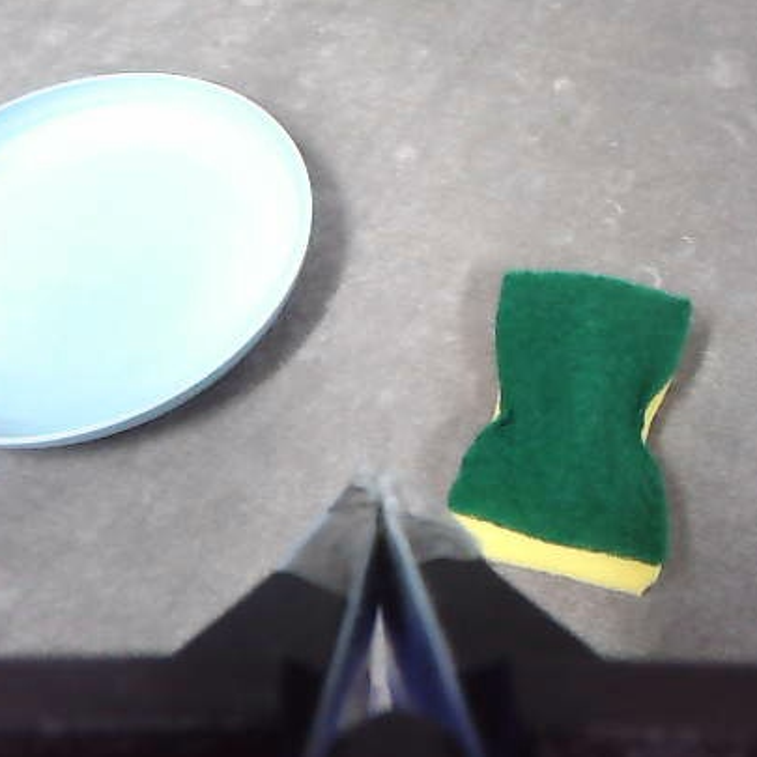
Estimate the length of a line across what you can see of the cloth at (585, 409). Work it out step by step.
True size ≈ 10.3 cm
Edge pixels: (546, 572), (617, 280)
Apparent size = sqrt((617 - 546)^2 + (572 - 280)^2) = 301 px
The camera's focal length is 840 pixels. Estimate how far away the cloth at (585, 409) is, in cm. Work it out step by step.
Depth = focal length * true size / apparent size = 840 * 10.3 / 301 = 28.7 cm
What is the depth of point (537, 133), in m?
0.39
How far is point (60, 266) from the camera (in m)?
0.37
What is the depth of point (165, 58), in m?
0.46
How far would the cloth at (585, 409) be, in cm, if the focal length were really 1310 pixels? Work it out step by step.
Depth = focal length * true size / apparent size = 1310 * 10.3 / 301 = 44.8 cm
